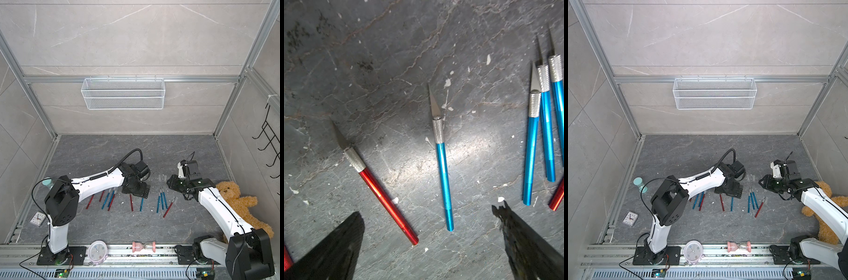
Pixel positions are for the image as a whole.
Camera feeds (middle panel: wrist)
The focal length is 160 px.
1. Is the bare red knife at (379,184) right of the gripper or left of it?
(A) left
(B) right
A
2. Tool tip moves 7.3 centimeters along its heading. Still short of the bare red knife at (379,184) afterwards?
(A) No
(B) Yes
A
